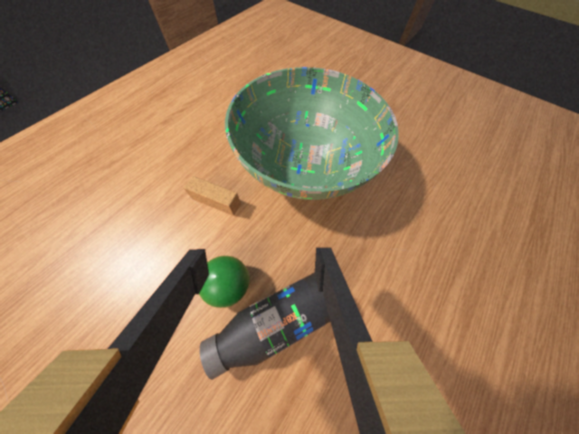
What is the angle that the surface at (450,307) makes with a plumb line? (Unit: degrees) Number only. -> 90
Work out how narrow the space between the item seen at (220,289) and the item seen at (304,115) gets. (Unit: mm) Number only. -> 74
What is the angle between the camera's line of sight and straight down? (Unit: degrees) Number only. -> 25
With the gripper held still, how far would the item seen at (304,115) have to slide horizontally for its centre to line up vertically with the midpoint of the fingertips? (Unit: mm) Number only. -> 155
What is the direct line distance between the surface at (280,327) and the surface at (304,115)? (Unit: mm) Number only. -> 258
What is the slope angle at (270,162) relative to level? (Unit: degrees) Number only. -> 43
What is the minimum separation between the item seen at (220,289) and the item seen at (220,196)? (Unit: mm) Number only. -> 56
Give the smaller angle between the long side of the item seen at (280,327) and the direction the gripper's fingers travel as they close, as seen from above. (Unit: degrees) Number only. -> 26
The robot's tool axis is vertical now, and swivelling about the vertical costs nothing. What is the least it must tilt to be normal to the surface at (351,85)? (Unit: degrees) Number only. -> 81
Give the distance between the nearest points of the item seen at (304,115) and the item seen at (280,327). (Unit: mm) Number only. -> 69
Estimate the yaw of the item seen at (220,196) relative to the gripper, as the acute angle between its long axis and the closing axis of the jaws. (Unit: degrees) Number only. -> 24
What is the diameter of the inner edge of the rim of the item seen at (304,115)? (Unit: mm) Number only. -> 170
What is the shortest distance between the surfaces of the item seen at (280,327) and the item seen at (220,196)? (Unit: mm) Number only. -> 104
